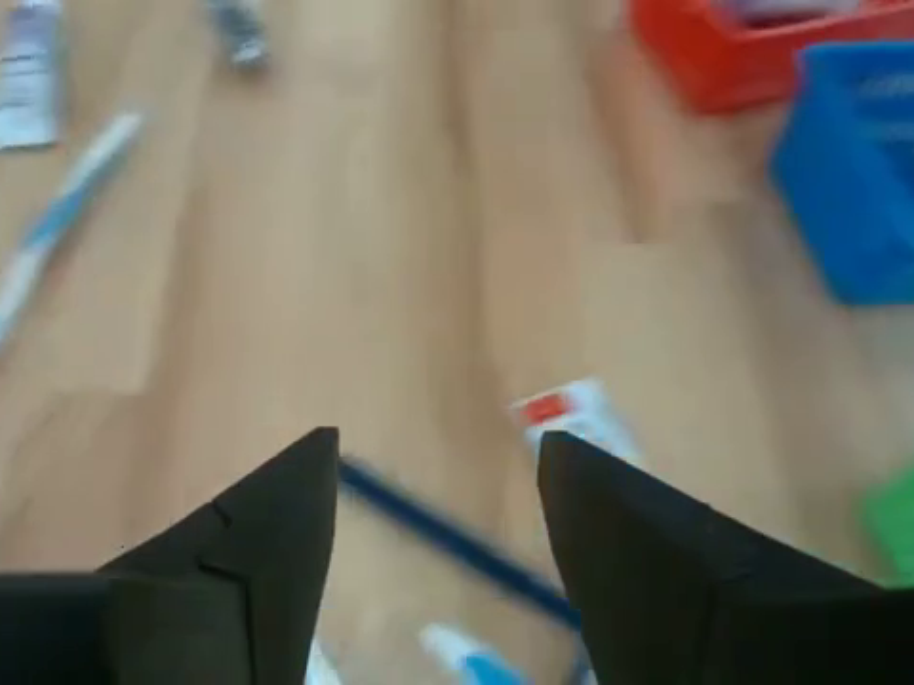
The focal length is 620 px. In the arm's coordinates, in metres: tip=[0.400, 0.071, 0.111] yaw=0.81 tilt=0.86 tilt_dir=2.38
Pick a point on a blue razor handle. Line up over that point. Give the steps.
Blue razor handle: pixel (454, 543)
Spot straight below the gripper: (423, 570)
Offset right in the image ≈ 0.012 m
Offset up in the image ≈ 0.010 m
Image right, in the arm's axes = (cos(yaw), sin(yaw)) = (cos(0.81), sin(0.81)) = (0.689, 0.724)
Image up, in the arm's axes = (-sin(yaw), cos(yaw)) = (-0.724, 0.689)
Move = offset right × image right + offset up × image up = 0.012 × (0.689, 0.724) + 0.010 × (-0.724, 0.689) = (0.001, 0.016) m
Goal = tip + move = (0.400, 0.071) + (0.001, 0.016) = (0.401, 0.087) m
Length of the move = √(0.001² + 0.016²) = 0.016 m
Lined up to begin with (within 0.02 m)? 0.016 < 0.02, so yes
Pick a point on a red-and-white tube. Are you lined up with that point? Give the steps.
Red-and-white tube: pixel (568, 411)
Spot straight below the gripper: (423, 570)
Offset right in the image ≈ 0.058 m
Offset up in the image ≈ 0.058 m
Image right, in the arm's axes = (cos(yaw), sin(yaw)) = (cos(0.81), sin(0.81)) = (0.689, 0.724)
Image up, in the arm's axes = (-sin(yaw), cos(yaw)) = (-0.724, 0.689)
Move = offset right × image right + offset up × image up = 0.058 × (0.689, 0.724) + 0.058 × (-0.724, 0.689) = (-0.002, 0.082) m
Goal = tip + move = (0.400, 0.071) + (-0.002, 0.082) = (0.398, 0.153) m
Length of the move = √((-0.002)² + 0.082²) = 0.082 m
Lined up (within 0.02 m)? 0.082 ≥ 0.02, so no
